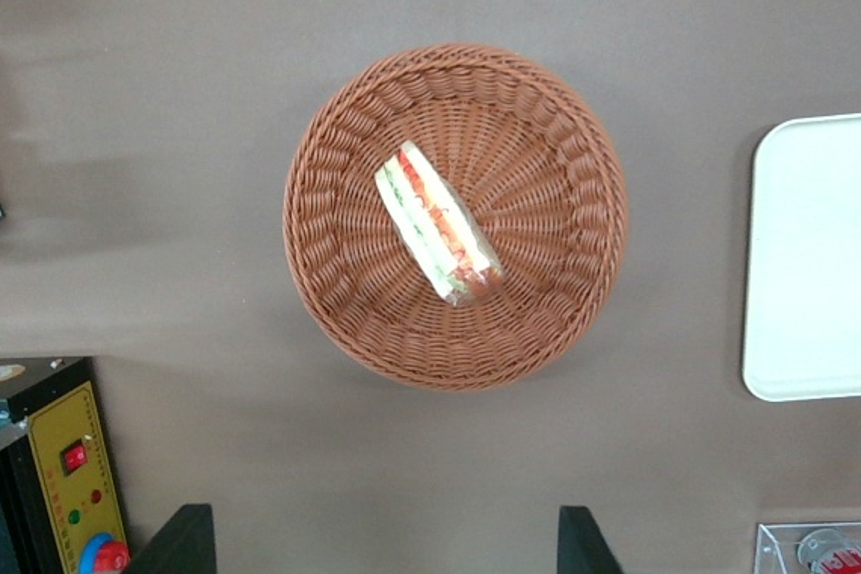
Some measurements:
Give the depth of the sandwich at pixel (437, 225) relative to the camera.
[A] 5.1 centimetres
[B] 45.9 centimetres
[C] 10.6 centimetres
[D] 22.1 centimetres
B
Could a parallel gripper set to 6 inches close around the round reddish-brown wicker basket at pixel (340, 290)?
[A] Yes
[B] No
B
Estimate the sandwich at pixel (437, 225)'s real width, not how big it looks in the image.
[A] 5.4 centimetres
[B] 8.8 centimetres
A
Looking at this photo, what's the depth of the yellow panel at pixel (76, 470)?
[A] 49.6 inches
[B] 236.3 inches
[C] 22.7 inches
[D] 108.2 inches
C
